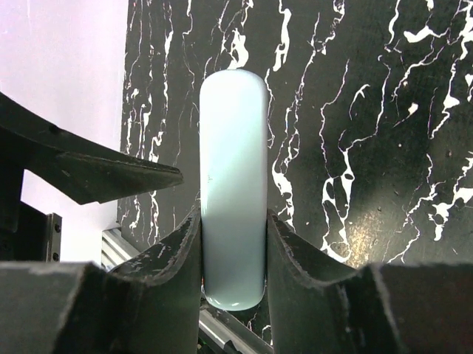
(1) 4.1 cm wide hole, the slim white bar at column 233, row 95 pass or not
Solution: Yes
